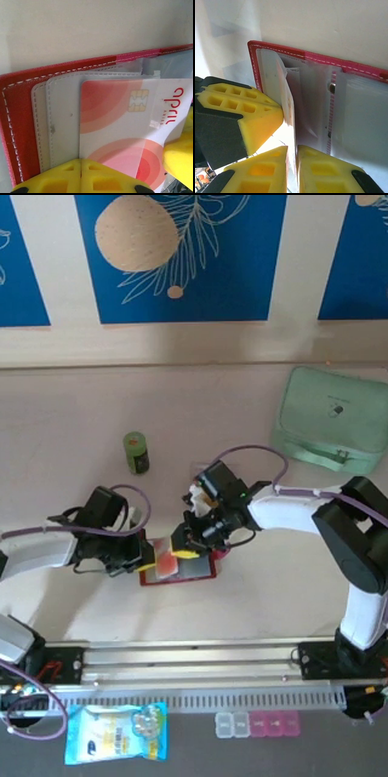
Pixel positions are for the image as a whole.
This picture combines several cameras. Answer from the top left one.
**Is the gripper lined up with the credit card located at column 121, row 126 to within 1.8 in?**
yep

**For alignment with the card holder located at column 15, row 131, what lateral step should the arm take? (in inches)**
left: 1.0 in

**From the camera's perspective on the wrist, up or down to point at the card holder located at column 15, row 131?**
up

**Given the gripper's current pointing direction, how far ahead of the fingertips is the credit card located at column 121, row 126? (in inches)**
0.3 in

